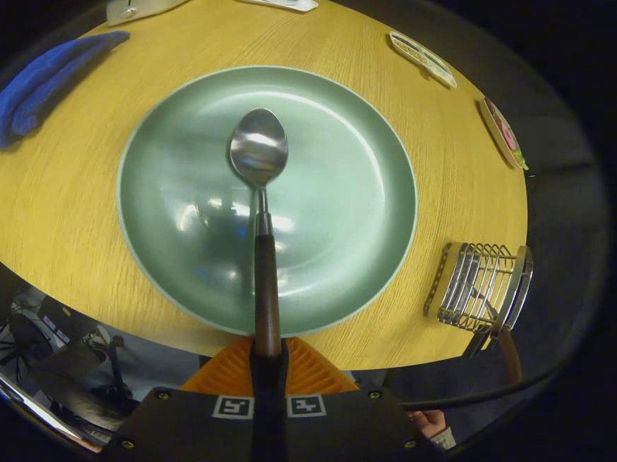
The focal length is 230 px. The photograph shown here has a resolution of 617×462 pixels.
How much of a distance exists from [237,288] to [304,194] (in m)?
0.082

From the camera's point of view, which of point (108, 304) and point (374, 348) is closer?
point (108, 304)

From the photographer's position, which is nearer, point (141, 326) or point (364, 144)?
point (141, 326)

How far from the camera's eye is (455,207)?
23.6 cm

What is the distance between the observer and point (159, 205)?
116 mm

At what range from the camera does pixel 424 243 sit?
0.209 metres

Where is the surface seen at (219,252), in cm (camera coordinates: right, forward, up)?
(-5.3, 13.1, -1.5)

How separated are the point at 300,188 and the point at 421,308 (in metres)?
0.186

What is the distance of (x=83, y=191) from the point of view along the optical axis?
0.099 meters

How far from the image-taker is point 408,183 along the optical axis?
16.2 cm

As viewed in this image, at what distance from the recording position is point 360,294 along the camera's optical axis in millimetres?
151

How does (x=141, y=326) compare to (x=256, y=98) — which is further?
(x=256, y=98)

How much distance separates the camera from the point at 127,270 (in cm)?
11.3

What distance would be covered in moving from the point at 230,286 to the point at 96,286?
0.098 metres

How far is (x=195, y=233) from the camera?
0.413ft

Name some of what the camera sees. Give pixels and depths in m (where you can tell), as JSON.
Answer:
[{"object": "fork", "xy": [509, 353]}, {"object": "spoon", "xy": [259, 147], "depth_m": 0.138}, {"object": "white coaster", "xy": [300, 5]}, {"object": "folded blue cloth", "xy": [32, 89]}, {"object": "wire cutlery holder", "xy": [477, 286]}, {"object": "green plate", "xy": [350, 194], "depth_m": 0.165}]

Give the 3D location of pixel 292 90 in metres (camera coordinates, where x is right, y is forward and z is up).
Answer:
(-0.007, 0.144, 0.122)

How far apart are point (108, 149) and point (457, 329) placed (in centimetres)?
45.4
